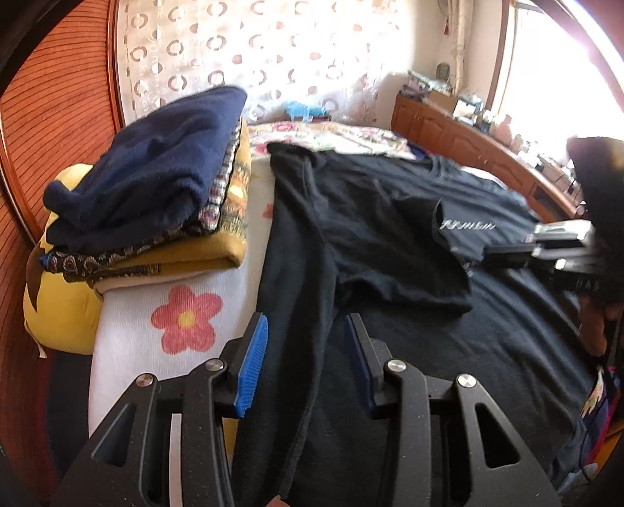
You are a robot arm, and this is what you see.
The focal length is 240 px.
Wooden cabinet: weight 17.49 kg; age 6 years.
Question: Work out how far the spot at pixel (258, 235) is from the camera's viewpoint. I need it in inches. Roughly is fine. Say it as you would aloud.
Answer: eight inches

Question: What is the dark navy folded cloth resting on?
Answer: Other folded fabrics in a stack

Question: Find the depth of the black T-shirt at (390, 242). I need it in inches. Roughly is fine. Say it as you would aloud.
Answer: eight inches

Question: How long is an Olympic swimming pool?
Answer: 50 metres

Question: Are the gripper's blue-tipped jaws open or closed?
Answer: Open

Question: What's the length of the vector from the black T-shirt at (390, 242) to the spot at pixel (316, 459) (inches)? Roughly is fine. Say it as you would aloud.
Answer: seven inches

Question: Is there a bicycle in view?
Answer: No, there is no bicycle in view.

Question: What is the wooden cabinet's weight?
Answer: The wooden cabinet weighs 17.49 kg.

